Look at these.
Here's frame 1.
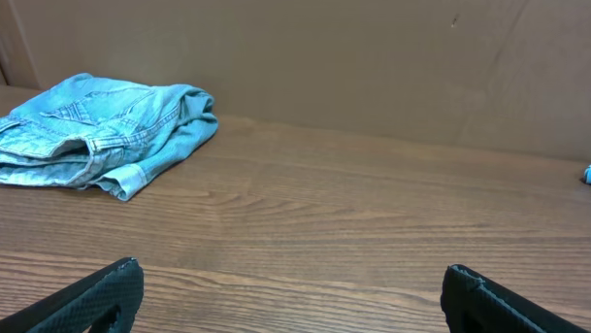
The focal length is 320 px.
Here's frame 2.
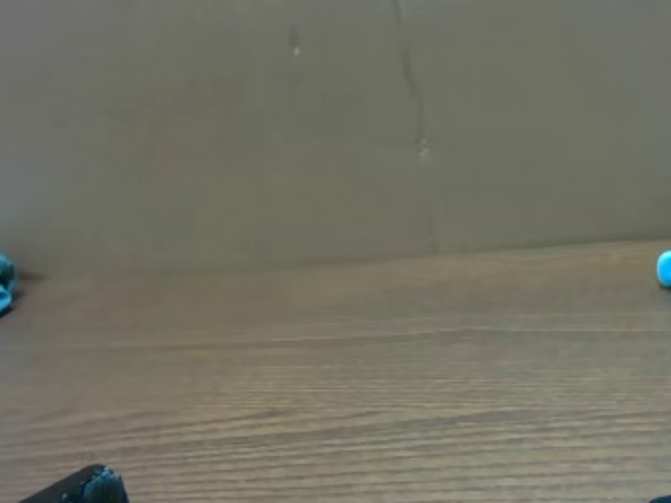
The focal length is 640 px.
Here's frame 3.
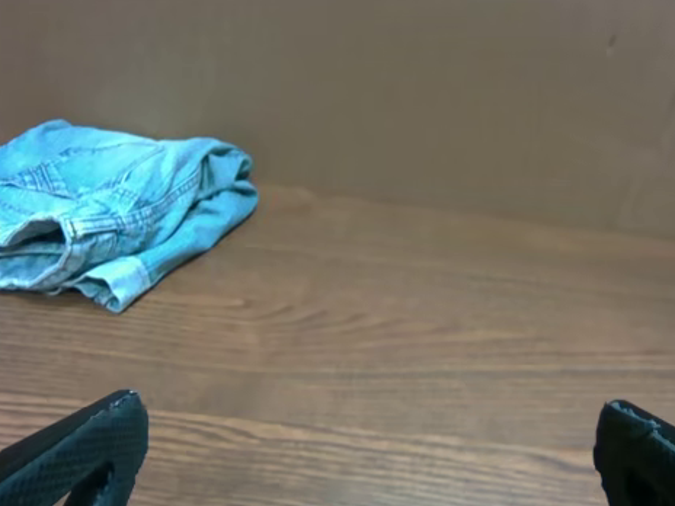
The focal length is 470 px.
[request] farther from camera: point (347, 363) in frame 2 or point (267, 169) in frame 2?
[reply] Point (267, 169) in frame 2 is the more distant one.
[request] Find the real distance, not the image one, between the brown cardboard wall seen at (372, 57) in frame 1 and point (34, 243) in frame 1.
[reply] Looks like 0.524 meters.
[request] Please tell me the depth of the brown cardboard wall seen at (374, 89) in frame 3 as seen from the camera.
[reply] I'd estimate 0.544 meters.
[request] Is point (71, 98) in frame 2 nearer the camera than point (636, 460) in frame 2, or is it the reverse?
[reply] Pretty sure it's point (636, 460) in frame 2.
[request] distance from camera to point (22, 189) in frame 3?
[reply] Point (22, 189) in frame 3 sits about 0.457 meters away.
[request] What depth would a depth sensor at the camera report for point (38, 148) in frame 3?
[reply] It's about 0.525 meters away.
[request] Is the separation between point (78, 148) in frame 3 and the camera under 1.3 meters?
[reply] Yes
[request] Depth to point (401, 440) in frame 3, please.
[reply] Estimated at 0.298 meters.
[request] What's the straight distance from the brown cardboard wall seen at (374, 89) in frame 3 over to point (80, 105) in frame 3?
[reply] Around 0.354 meters.
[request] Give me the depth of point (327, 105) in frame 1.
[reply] I'd estimate 0.599 meters.
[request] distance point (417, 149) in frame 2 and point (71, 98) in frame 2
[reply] It comes to 0.356 meters.
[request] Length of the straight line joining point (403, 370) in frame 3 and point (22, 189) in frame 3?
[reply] About 0.384 meters.
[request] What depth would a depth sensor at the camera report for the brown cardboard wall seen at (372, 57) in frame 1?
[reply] Looks like 0.546 meters.
